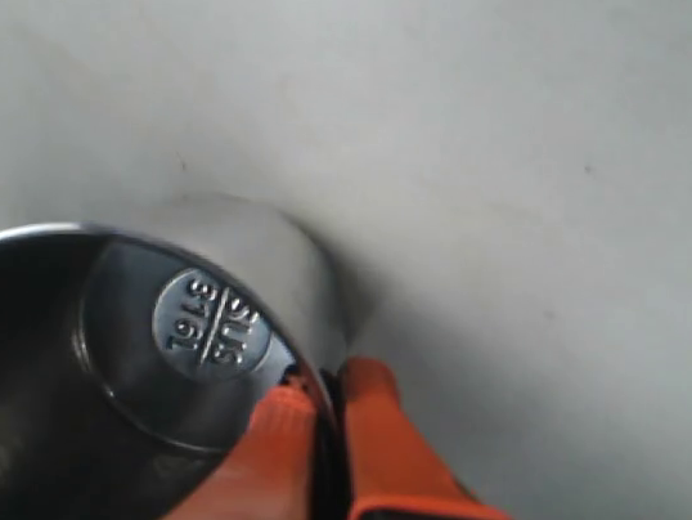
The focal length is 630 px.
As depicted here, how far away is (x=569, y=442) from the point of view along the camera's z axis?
0.162 metres

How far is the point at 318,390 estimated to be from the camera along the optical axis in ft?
0.326

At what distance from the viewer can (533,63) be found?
14.2 centimetres

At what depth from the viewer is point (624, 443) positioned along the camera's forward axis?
15.6 centimetres

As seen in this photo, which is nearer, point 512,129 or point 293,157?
point 512,129

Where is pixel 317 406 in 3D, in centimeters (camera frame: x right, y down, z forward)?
(-0.4, 2.2, 9.8)

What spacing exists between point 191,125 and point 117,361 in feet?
0.231

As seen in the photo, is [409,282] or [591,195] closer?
[591,195]

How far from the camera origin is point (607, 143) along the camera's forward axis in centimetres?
14.0

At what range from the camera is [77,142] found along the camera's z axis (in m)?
0.207

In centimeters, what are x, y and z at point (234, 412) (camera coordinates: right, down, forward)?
(-2.9, 4.0, 16.9)

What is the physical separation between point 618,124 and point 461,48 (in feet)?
0.127

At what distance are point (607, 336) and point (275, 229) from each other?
8.2 cm

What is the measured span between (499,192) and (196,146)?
3.55 inches

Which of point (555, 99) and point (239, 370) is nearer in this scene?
point (555, 99)

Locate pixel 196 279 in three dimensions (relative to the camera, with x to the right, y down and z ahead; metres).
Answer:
(-0.039, 0.005, 0.163)

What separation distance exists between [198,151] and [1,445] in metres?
0.092

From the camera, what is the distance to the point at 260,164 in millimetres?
179

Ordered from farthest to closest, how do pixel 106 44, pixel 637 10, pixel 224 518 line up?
1. pixel 106 44
2. pixel 637 10
3. pixel 224 518

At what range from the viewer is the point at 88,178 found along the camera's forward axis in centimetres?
20.9

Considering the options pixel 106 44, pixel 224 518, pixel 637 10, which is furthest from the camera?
pixel 106 44

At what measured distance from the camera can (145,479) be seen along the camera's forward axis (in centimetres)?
15.8

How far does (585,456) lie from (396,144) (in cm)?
9.1
